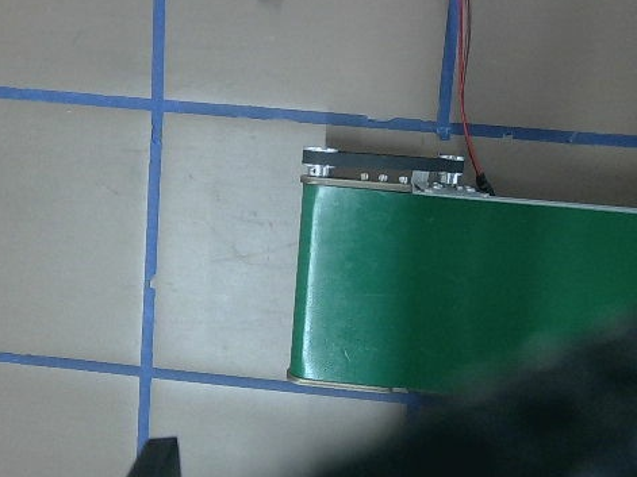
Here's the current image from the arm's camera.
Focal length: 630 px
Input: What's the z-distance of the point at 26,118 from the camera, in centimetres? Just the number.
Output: 53.6
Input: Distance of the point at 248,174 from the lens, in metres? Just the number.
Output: 0.533
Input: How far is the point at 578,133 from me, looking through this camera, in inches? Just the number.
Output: 20.1
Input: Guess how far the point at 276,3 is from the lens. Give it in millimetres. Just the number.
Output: 506
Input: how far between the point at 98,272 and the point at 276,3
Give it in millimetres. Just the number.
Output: 279
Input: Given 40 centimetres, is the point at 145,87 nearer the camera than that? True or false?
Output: False
